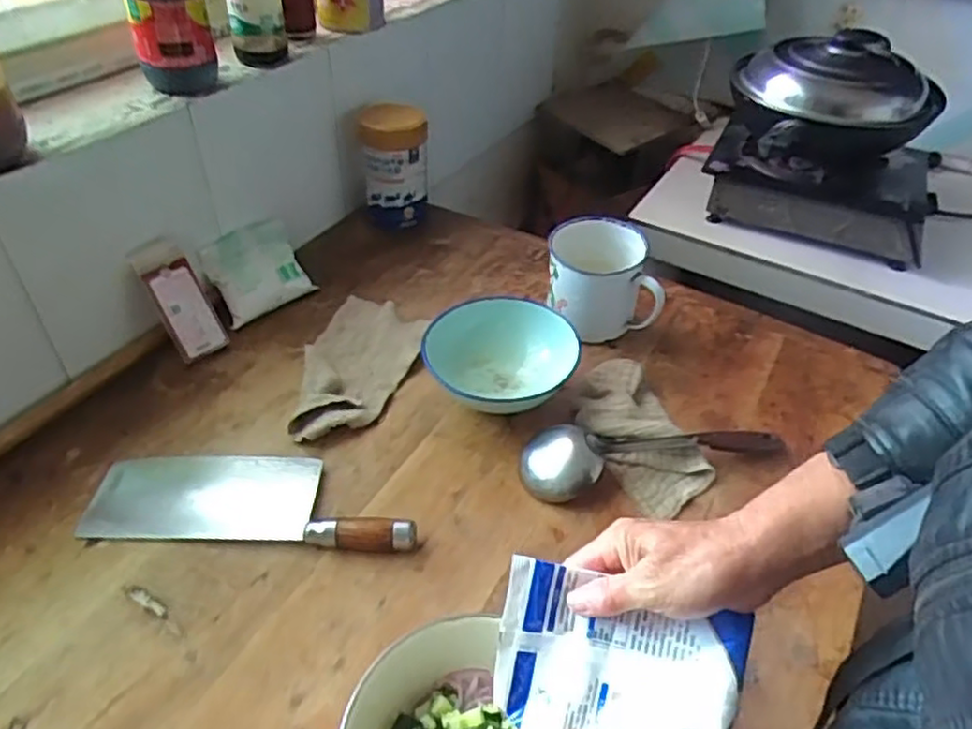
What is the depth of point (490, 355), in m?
0.768
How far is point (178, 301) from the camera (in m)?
0.831
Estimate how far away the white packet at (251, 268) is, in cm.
95.0
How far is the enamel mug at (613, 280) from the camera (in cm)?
90.5
